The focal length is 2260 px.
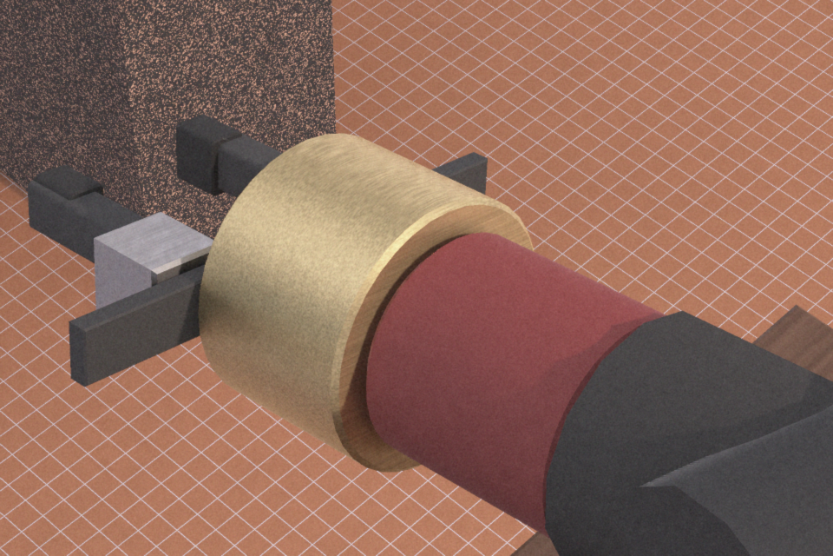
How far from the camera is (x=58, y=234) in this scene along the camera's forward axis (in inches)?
22.39

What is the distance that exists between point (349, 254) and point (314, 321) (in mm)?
17

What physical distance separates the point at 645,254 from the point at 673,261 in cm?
2.5

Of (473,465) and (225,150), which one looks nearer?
(473,465)

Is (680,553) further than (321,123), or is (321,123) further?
(321,123)

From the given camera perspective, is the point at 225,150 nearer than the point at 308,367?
No

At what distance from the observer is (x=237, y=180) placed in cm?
59.4

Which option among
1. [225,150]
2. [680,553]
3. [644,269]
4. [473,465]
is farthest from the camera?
[644,269]

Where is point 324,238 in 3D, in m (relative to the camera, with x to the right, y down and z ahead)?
(-0.021, -0.009, 0.509)

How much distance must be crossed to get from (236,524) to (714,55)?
2.199 ft

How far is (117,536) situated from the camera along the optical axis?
172.5 cm

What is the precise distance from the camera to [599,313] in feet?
1.584

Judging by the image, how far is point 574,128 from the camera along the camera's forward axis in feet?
6.631

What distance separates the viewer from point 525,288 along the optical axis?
492 millimetres

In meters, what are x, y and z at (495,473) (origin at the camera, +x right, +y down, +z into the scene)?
(0.017, 0.042, 0.484)

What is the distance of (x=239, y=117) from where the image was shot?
1.841 meters

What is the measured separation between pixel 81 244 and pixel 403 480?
1.211m

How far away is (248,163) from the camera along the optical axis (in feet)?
1.929

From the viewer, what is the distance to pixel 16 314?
1.873 meters

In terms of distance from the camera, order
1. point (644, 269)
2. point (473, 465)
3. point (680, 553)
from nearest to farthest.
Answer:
point (680, 553) → point (473, 465) → point (644, 269)

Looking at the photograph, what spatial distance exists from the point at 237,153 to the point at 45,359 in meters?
1.280

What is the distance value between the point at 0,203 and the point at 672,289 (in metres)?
0.582

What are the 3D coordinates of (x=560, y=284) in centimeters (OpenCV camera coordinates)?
(3.2, 0.1, 49.3)
